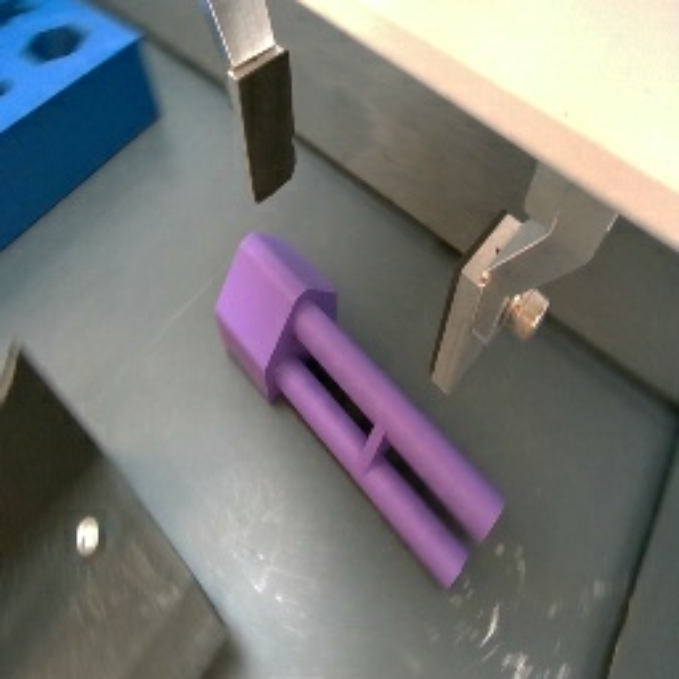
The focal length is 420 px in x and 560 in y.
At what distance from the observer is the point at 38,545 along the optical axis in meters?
0.186

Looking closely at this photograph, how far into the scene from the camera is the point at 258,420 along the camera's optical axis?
22.2cm

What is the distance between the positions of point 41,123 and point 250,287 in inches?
7.42

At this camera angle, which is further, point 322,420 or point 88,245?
point 88,245

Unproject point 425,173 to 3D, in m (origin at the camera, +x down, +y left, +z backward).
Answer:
(-0.082, -0.062, -0.271)

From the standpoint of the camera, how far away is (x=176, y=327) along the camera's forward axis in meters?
0.249

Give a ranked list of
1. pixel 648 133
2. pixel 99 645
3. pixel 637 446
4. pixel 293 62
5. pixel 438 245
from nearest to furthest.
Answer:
1. pixel 648 133
2. pixel 99 645
3. pixel 637 446
4. pixel 438 245
5. pixel 293 62

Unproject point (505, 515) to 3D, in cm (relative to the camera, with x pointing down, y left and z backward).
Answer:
(6.4, -8.3, -19.8)

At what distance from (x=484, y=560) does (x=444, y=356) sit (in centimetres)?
9.7

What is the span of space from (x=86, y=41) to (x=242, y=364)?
0.234 meters

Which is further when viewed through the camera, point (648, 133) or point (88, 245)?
point (88, 245)

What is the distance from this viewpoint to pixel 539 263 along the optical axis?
101mm

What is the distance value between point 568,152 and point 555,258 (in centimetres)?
3.3

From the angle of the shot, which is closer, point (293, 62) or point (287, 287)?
point (287, 287)

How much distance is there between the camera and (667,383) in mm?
214

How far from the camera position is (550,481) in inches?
8.06

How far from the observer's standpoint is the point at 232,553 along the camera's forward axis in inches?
7.53

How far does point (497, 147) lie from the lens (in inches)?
9.73

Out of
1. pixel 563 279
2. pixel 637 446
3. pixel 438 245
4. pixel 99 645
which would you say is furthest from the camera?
pixel 438 245

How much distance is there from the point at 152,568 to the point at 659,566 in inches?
8.56

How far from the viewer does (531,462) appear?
20.9cm

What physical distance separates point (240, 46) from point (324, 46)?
202 millimetres

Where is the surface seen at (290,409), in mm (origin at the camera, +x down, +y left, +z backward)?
(28, 22, -224)
